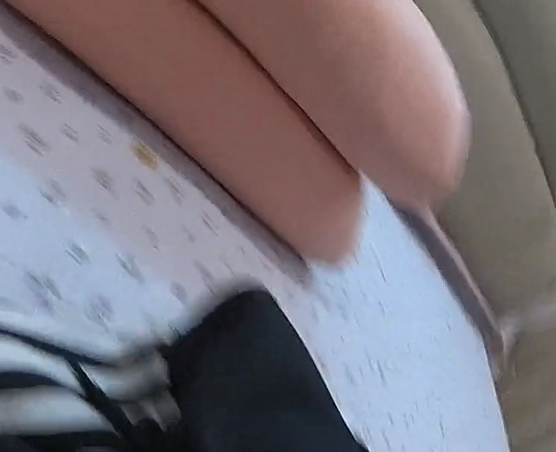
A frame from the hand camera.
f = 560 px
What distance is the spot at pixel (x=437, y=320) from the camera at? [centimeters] about 93.4 cm
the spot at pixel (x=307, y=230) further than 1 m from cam nope
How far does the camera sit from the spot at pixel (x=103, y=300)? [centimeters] about 24.2 cm
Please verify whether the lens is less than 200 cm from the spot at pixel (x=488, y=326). yep
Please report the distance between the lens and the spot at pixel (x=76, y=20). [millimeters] about 306 mm
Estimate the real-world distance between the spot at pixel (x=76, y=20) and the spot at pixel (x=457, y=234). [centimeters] about 111.9 cm
